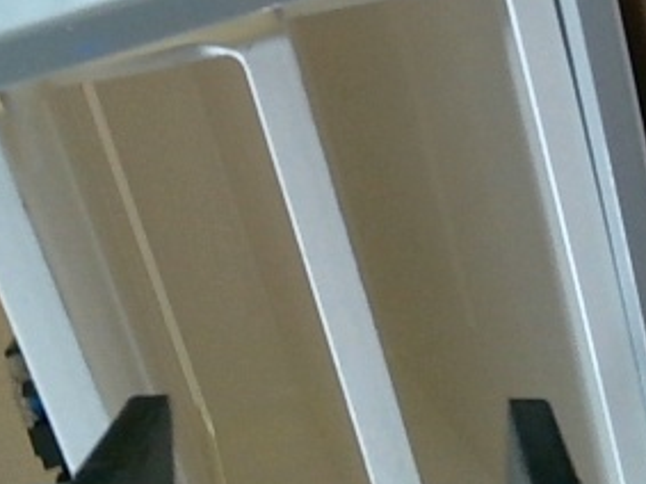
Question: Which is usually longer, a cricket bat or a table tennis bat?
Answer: A cricket bat is usually much longer than a table tennis bat.

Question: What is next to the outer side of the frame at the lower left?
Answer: Some small dark items

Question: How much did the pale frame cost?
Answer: Can't tell from the photo.

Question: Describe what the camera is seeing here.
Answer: A pale grey or white frame fills most of the view, tilted at an angle, with tan areas between its bars. Two dark gripper fingers reach in from the bottom edge. Some small dark items are partly visible at the lower left.

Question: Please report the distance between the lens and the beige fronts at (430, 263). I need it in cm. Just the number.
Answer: 25.6

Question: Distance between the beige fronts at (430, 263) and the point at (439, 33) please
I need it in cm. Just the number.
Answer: 6.9

